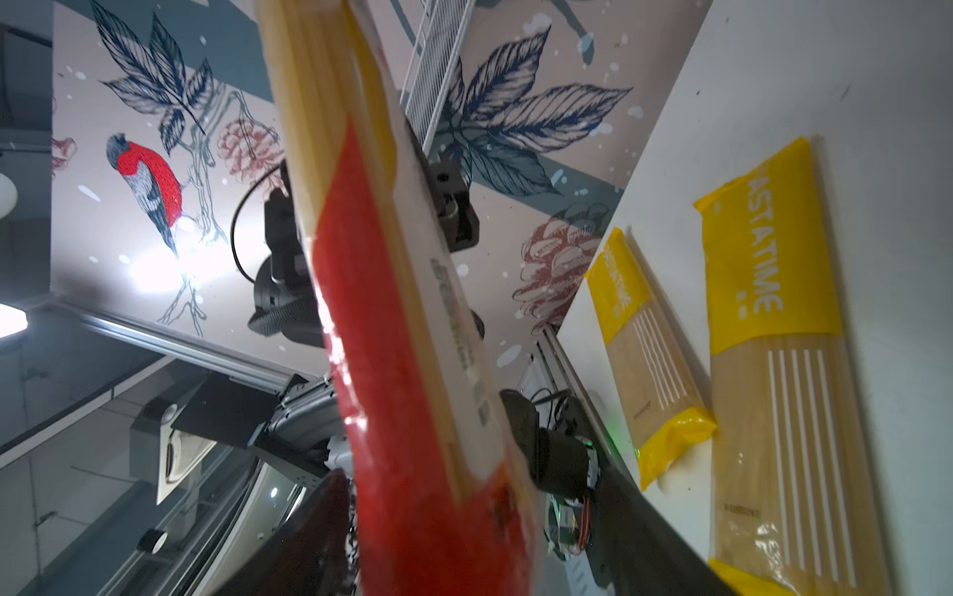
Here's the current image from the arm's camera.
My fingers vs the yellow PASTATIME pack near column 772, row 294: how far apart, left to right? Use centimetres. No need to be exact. Right: 20 centimetres
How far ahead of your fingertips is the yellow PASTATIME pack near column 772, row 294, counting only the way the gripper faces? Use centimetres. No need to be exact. 14 centimetres
